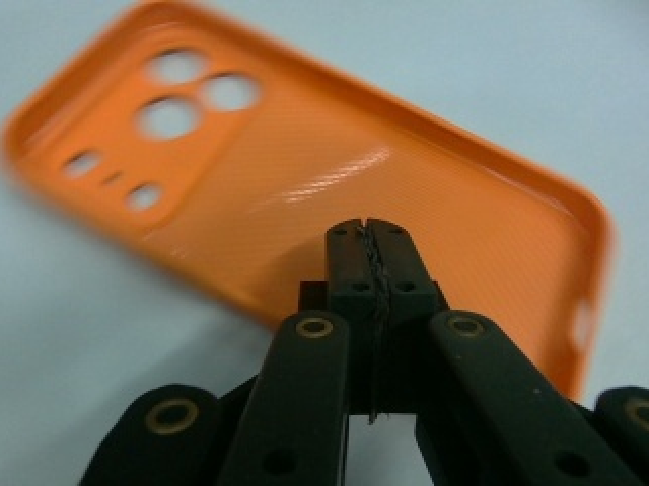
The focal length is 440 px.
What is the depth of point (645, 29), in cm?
17.4
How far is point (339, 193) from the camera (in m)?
0.118
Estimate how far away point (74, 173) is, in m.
0.120
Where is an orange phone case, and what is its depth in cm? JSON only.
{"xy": [222, 193], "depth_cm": 12.3}
